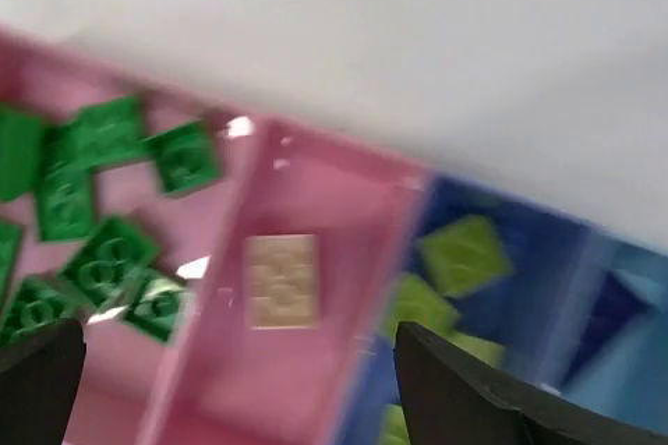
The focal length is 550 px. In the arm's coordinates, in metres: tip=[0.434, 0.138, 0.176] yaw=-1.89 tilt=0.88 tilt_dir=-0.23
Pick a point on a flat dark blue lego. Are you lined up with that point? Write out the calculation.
Flat dark blue lego: at (608, 314)
Where the gripper would land if it went straight down: (276, 304)
Offset right in the picture ≈ 0.166 m
Offset up in the picture ≈ -0.004 m
Picture right, in the arm's axes = (cos(yaw), sin(yaw)) = (cos(-1.89), sin(-1.89)) = (-0.314, -0.949)
Picture up, in the arm's axes = (-sin(yaw), cos(yaw)) = (0.949, -0.314)
Move = offset right × picture right + offset up × picture up = 0.166 × (-0.314, -0.949) + (-0.004) × (0.949, -0.314) = (-0.056, -0.156) m
Goal = tip + move = (0.434, 0.138) + (-0.056, -0.156) = (0.378, -0.018) m
Distance to move = √((-0.056)² + (-0.156)²) = 0.166 m
Lined up (within 0.02 m)? 0.166 ≥ 0.02, so no
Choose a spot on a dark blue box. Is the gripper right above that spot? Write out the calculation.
Dark blue box: at (536, 249)
Where the gripper would land if it went straight down: (276, 304)
Offset right in the picture ≈ 0.123 m
Offset up in the picture ≈ 0.028 m
Picture right, in the arm's axes = (cos(yaw), sin(yaw)) = (cos(-1.89), sin(-1.89)) = (-0.314, -0.949)
Picture up, in the arm's axes = (-sin(yaw), cos(yaw)) = (0.949, -0.314)
Move = offset right × picture right + offset up × picture up = 0.123 × (-0.314, -0.949) + 0.028 × (0.949, -0.314) = (-0.012, -0.126) m
Goal = tip + move = (0.434, 0.138) + (-0.012, -0.126) = (0.422, 0.012) m
Distance to move = √((-0.012)² + (-0.126)²) = 0.127 m
Lined up (within 0.02 m)? 0.127 ≥ 0.02, so no
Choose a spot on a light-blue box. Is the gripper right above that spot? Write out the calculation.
Light-blue box: at (650, 353)
Where the gripper would land if it went straight down: (276, 304)
Offset right in the picture ≈ 0.182 m
Offset up in the picture ≈ -0.023 m
Picture right, in the arm's axes = (cos(yaw), sin(yaw)) = (cos(-1.89), sin(-1.89)) = (-0.314, -0.949)
Picture up, in the arm's axes = (-sin(yaw), cos(yaw)) = (0.949, -0.314)
Move = offset right × picture right + offset up × picture up = 0.182 × (-0.314, -0.949) + (-0.023) × (0.949, -0.314) = (-0.079, -0.165) m
Goal = tip + move = (0.434, 0.138) + (-0.079, -0.165) = (0.355, -0.027) m
Distance to move = √((-0.079)² + (-0.165)²) = 0.183 m
Lined up (within 0.02 m)? 0.183 ≥ 0.02, so no
